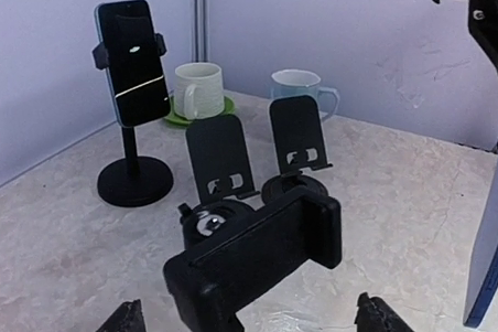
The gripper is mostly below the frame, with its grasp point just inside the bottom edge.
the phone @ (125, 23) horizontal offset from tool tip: Left: 13.9 cm.
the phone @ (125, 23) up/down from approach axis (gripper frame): Up: 0.8 cm.
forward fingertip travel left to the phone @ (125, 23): 36.8 cm.
